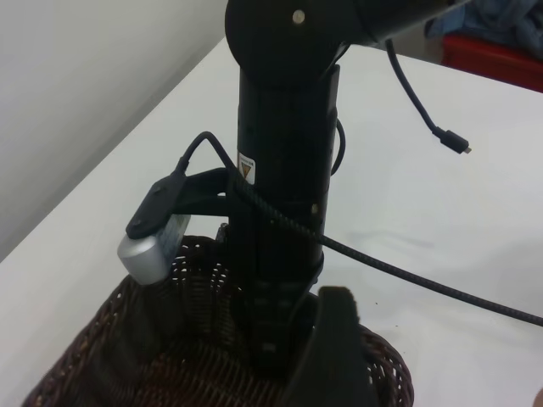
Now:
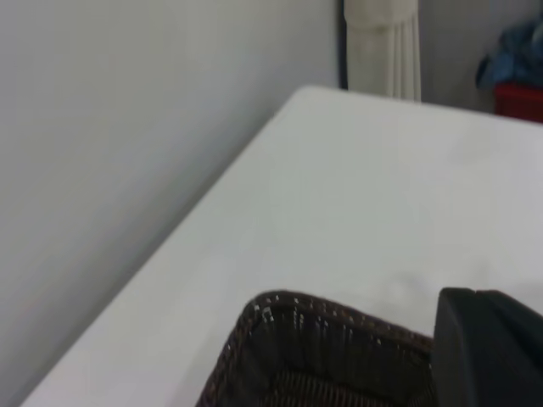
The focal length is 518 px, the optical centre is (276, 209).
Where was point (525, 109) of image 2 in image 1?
[471, 64]
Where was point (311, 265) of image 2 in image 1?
hidden
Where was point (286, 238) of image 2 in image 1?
hidden
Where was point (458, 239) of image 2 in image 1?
[402, 197]
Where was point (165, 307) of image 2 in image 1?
[76, 260]
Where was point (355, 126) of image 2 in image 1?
hidden
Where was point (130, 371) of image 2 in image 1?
[33, 332]
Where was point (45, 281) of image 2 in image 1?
out of view
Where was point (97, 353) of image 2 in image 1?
out of view
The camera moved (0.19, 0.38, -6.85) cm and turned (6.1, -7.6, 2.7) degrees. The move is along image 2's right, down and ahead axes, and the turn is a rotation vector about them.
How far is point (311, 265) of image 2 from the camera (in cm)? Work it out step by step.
Same point in image 1: hidden, so can't triangulate
Depth ≈ 68.4 cm
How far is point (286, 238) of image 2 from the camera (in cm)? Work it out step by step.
Same point in image 1: hidden, so can't triangulate
Depth ≈ 72.9 cm
